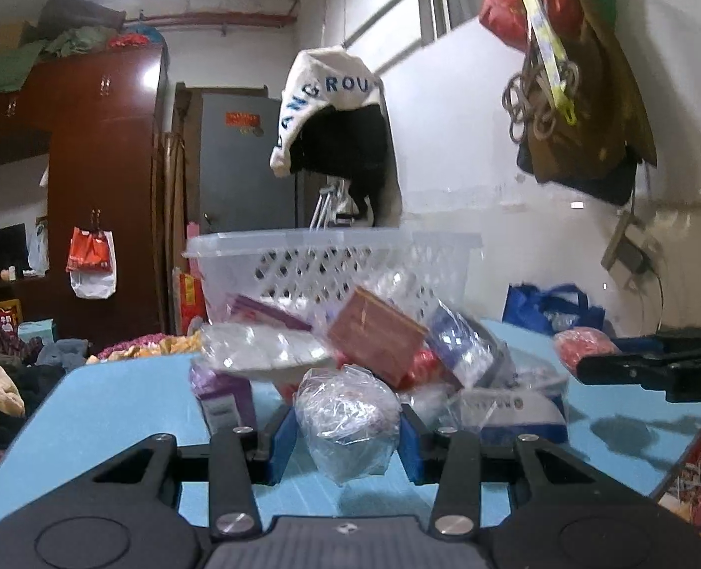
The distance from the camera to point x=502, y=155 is 3.2 feet.
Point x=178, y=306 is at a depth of 8.0 feet.
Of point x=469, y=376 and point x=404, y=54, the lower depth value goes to point x=469, y=376.
